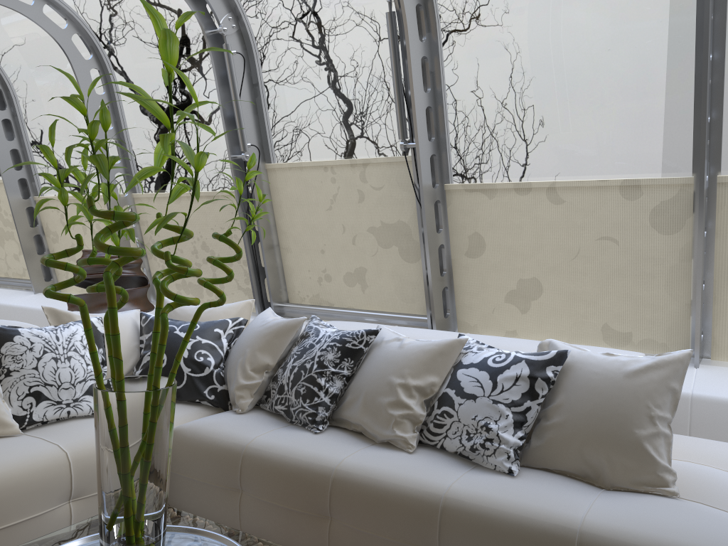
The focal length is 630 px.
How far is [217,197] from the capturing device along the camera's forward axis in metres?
5.15

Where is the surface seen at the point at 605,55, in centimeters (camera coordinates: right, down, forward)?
(131, -118, 343)

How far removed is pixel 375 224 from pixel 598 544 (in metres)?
2.86

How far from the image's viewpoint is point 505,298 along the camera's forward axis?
13.5 ft

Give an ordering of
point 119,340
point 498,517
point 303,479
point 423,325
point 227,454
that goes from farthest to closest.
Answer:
point 423,325 > point 227,454 > point 303,479 > point 498,517 > point 119,340

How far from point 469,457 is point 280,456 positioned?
761 millimetres

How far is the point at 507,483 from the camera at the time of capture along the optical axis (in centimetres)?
223

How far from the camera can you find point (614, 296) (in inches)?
147

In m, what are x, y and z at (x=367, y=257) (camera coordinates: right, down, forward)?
(0.03, -0.12, 4.56)

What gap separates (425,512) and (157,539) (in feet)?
3.17

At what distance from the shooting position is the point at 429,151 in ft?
13.0

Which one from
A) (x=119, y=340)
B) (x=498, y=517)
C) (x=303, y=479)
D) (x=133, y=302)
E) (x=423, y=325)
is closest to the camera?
(x=119, y=340)

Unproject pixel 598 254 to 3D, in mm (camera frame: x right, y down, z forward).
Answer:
(1379, -111, 3701)

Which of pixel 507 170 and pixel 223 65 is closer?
pixel 507 170

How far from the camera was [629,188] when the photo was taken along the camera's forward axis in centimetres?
350

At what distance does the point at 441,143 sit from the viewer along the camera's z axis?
4.05m

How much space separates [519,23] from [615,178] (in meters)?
1.04

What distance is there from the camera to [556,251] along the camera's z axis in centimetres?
383

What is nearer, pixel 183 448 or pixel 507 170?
pixel 183 448

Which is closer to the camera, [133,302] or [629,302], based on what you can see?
[629,302]

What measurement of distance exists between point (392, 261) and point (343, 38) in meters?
1.55

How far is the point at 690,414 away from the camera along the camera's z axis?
316 cm

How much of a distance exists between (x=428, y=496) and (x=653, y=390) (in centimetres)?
91
